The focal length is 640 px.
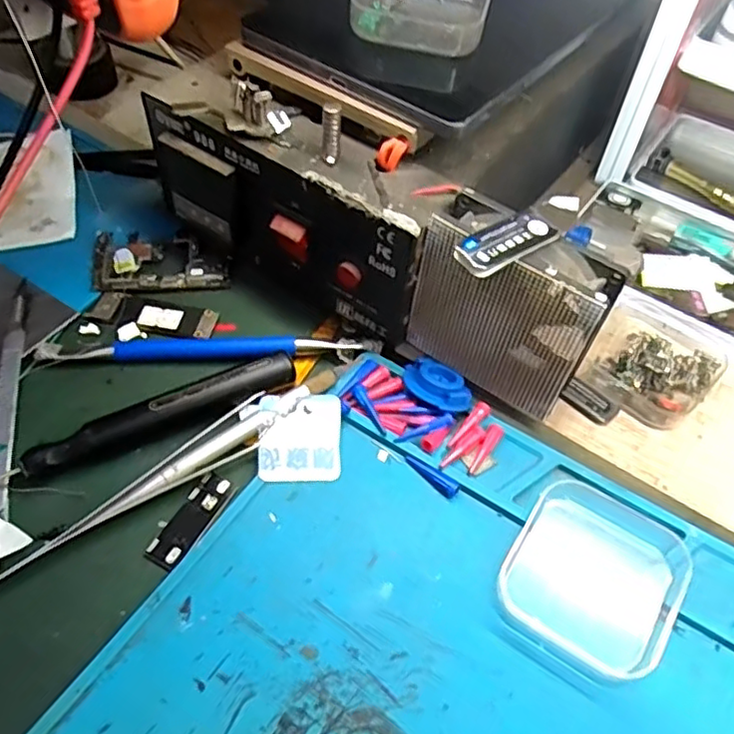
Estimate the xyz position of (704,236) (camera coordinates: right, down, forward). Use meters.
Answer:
(0.209, -0.081, 0.398)

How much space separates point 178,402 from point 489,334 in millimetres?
145

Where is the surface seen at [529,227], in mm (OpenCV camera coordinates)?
(65, -56, 260)

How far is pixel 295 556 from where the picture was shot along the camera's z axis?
0.865 feet

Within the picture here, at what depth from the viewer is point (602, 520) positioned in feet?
0.905

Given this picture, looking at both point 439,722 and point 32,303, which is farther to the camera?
point 32,303

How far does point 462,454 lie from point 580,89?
0.220 m

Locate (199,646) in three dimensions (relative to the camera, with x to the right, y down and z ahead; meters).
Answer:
(-0.063, 0.105, 0.241)

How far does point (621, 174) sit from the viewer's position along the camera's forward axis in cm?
41.5

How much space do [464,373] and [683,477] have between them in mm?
113

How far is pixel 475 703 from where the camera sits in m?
0.234

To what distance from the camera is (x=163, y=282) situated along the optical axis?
349mm

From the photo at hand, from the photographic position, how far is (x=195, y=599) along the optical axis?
251 mm

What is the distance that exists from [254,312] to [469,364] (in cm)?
11.9

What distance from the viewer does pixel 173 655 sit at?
238 millimetres

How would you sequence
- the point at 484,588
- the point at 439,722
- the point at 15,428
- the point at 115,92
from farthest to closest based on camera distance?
the point at 115,92
the point at 15,428
the point at 484,588
the point at 439,722

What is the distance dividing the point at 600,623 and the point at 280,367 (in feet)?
0.571

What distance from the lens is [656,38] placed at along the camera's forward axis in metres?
0.352

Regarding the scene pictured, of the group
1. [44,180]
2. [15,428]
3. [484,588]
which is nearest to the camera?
[484,588]

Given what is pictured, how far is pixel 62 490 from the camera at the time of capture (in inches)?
11.01

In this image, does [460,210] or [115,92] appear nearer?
[460,210]

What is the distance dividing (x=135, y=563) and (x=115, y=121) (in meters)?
0.278
